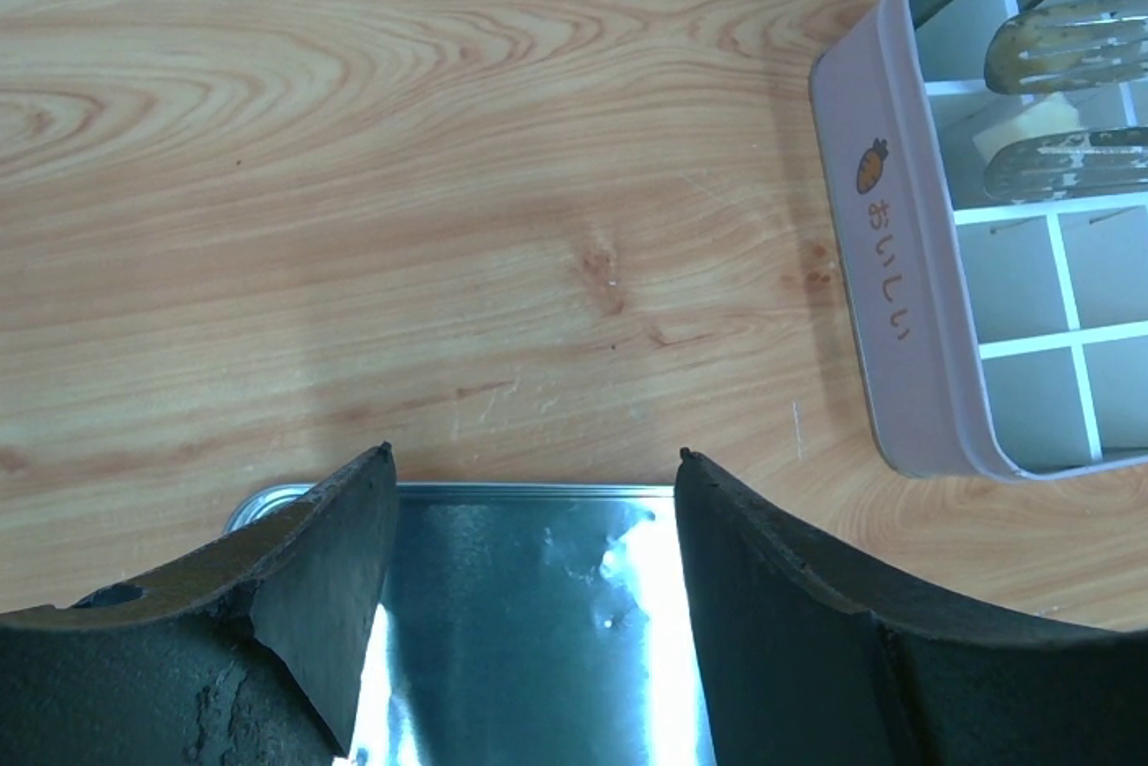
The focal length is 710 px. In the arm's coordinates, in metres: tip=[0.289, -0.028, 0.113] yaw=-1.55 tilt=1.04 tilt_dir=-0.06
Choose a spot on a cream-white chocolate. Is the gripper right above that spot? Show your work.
Cream-white chocolate: at (1018, 124)
Spot straight below the gripper: (494, 473)
Error right in the picture ≈ 0.180 m
Error up in the picture ≈ 0.124 m
Picture right, in the arm's axes = (cos(yaw), sin(yaw)) = (cos(-1.55), sin(-1.55)) = (0.021, -1.000)
Picture up, in the arm's axes = (-sin(yaw), cos(yaw)) = (1.000, 0.021)
Move = error right × picture right + error up × picture up = 0.180 × (0.021, -1.000) + 0.124 × (1.000, 0.021) = (0.128, -0.177) m
Target = tip + move = (0.289, -0.028) + (0.128, -0.177) = (0.417, -0.205) m
Length of the move = √(0.128² + (-0.177)²) = 0.218 m
Lined up (within 0.02 m)? 0.218 ≥ 0.02, so no
